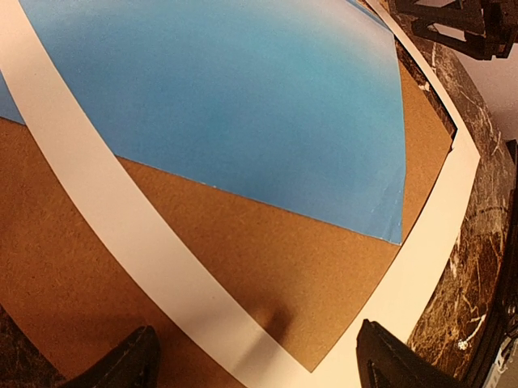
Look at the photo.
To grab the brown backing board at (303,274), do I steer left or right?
right
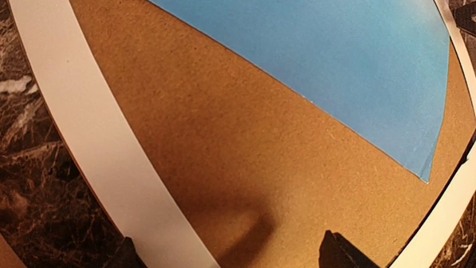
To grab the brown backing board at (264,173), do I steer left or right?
right
